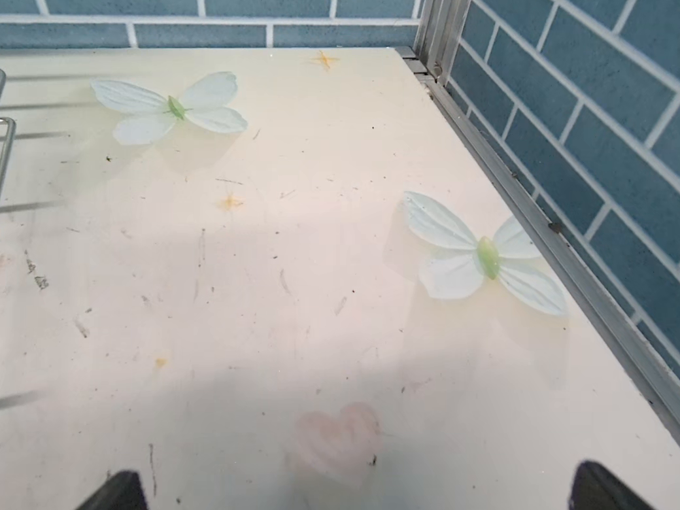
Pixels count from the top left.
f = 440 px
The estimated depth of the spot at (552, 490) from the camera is 0.188 meters.
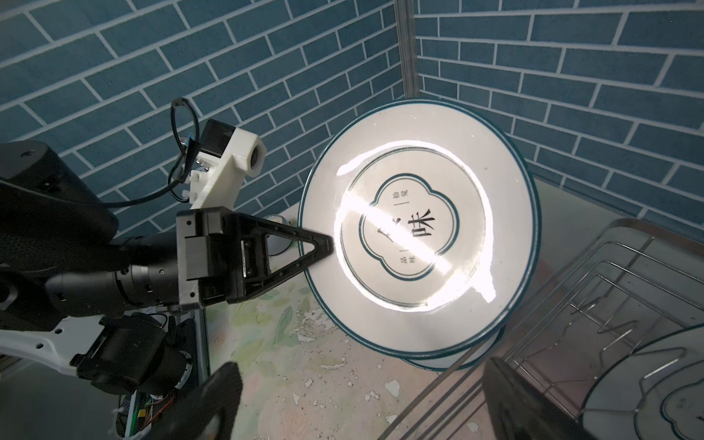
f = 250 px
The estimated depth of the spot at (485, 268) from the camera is 0.164 meters.
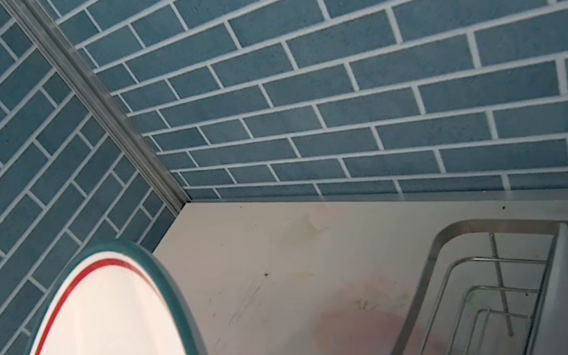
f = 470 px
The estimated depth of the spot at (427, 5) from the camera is 0.467 meters.
